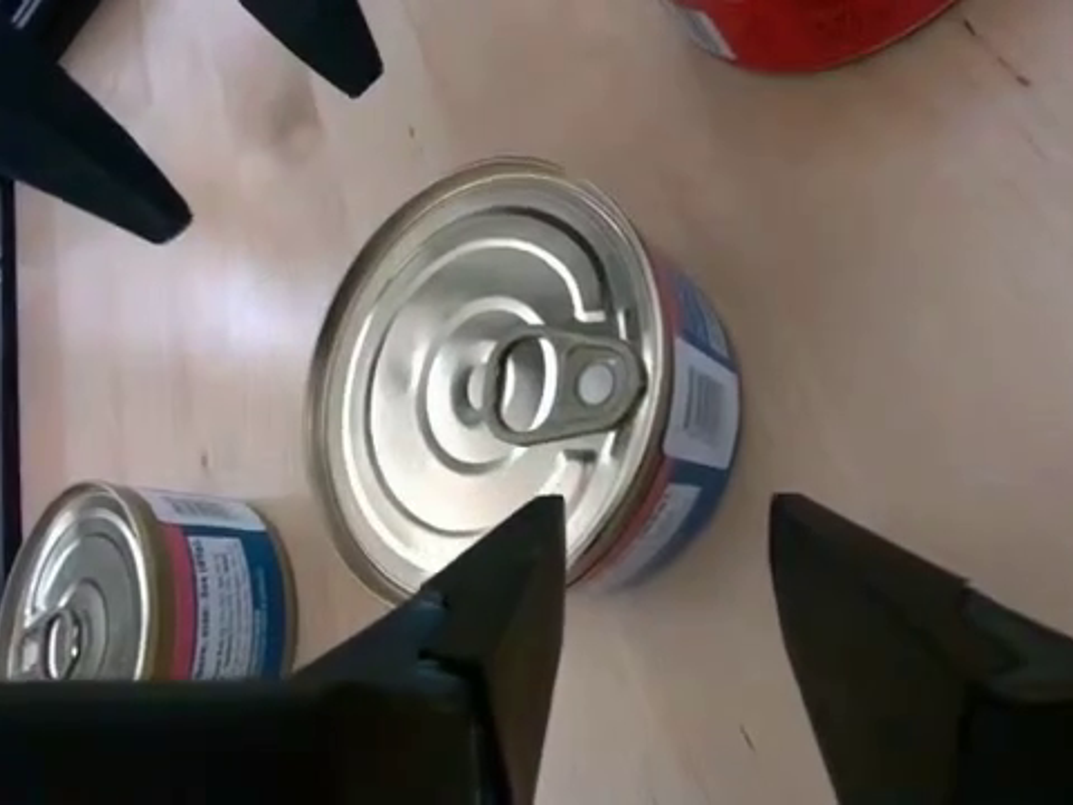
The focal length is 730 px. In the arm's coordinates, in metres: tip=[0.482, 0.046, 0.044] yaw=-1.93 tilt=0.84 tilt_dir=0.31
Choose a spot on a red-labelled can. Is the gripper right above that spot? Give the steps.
Red-labelled can: at (801, 52)
Going straight down, the gripper lands at: (770, 540)
Offset right in the picture ≈ 0.018 m
Offset up in the picture ≈ 0.097 m
Picture right, in the arm's axes = (cos(yaw), sin(yaw)) = (cos(-1.93), sin(-1.93)) = (-0.352, -0.936)
Picture up, in the arm's axes = (-sin(yaw), cos(yaw)) = (0.936, -0.352)
Move = offset right × picture right + offset up × picture up = 0.018 × (-0.352, -0.936) + 0.097 × (0.936, -0.352) = (0.084, -0.051) m
New position = tip + move = (0.482, 0.046) + (0.084, -0.051) = (0.566, -0.005) m
Distance to move = √(0.084² + (-0.051)²) = 0.098 m
Lined up (within 0.02 m)? 0.098 ≥ 0.02, so no
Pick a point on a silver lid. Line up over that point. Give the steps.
Silver lid: at (492, 365)
Going straight down, the gripper lands at: (770, 540)
Offset right in the picture ≈ -0.032 m
Offset up in the picture ≈ 0.029 m
Picture right, in the arm's axes = (cos(yaw), sin(yaw)) = (cos(-1.93), sin(-1.93)) = (-0.352, -0.936)
Picture up, in the arm's axes = (-sin(yaw), cos(yaw)) = (0.936, -0.352)
Move = offset right × picture right + offset up × picture up = -0.032 × (-0.352, -0.936) + 0.029 × (0.936, -0.352) = (0.038, 0.020) m
New position = tip + move = (0.482, 0.046) + (0.038, 0.020) = (0.520, 0.066) m
Distance to move = √(0.038² + 0.020²) = 0.043 m
Lined up to begin with (within 0.02 m)? 0.043 ≥ 0.02, so no
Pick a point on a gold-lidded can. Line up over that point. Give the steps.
Gold-lidded can: at (148, 595)
Going straight down, the gripper lands at: (770, 540)
Offset right in the picture ≈ -0.145 m
Offset up in the picture ≈ -0.010 m
Picture right, in the arm's axes = (cos(yaw), sin(yaw)) = (cos(-1.93), sin(-1.93)) = (-0.352, -0.936)
Picture up, in the arm's axes = (-sin(yaw), cos(yaw)) = (0.936, -0.352)
Move = offset right × picture right + offset up × picture up = -0.145 × (-0.352, -0.936) + (-0.010) × (0.936, -0.352) = (0.042, 0.139) m
New position = tip + move = (0.482, 0.046) + (0.042, 0.139) = (0.524, 0.185) m
Distance to move = √(0.042² + 0.139²) = 0.145 m
Lined up to begin with (within 0.02 m)? 0.145 ≥ 0.02, so no
